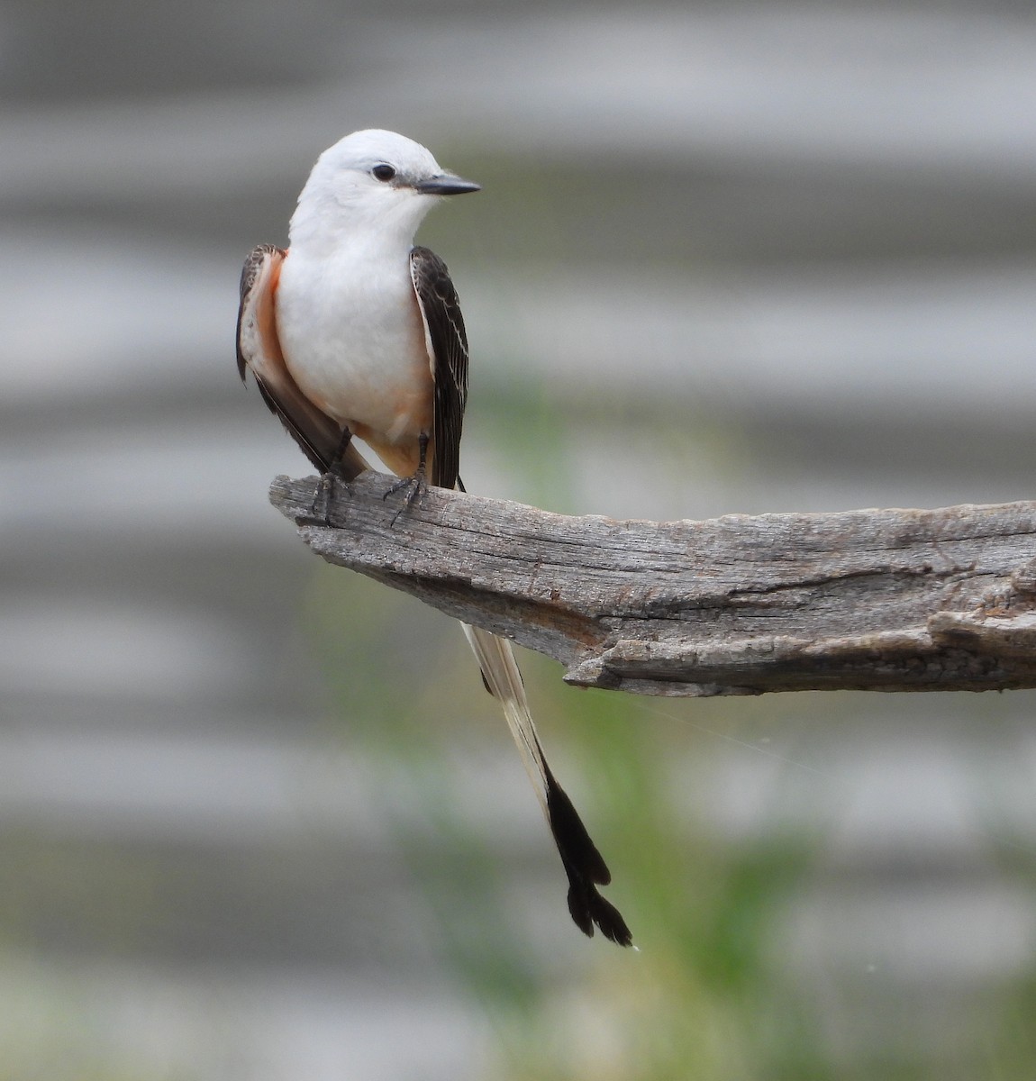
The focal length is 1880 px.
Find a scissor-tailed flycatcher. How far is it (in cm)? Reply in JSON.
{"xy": [387, 390], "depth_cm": 50.0}
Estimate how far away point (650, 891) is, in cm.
60.1
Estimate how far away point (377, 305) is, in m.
0.493
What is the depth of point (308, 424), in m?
0.523
